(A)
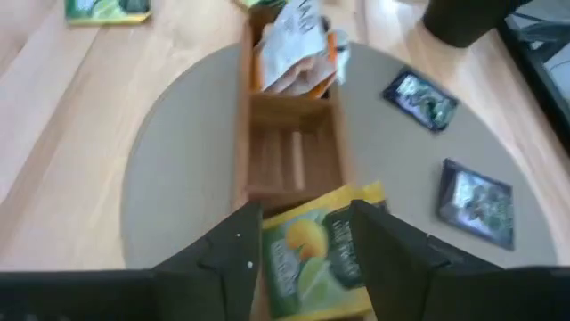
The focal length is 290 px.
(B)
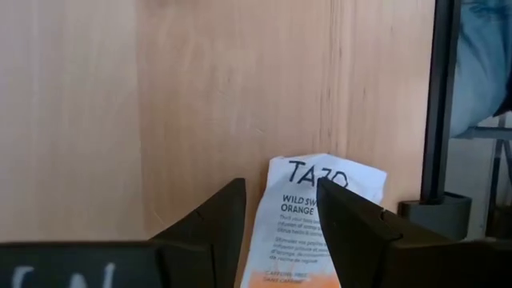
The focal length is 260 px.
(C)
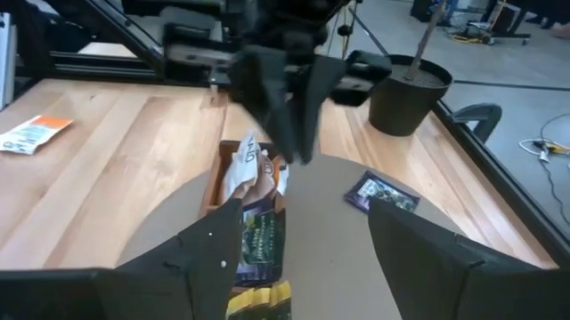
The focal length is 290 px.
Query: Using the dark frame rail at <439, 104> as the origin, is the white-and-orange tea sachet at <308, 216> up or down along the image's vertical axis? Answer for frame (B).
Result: down
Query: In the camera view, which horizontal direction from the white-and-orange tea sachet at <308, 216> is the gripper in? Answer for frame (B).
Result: left
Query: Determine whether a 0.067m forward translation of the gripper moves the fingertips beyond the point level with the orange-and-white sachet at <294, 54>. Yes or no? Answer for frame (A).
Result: no
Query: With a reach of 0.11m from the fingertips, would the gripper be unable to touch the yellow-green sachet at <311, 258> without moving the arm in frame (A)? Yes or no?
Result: no
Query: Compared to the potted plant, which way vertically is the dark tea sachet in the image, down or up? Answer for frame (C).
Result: down
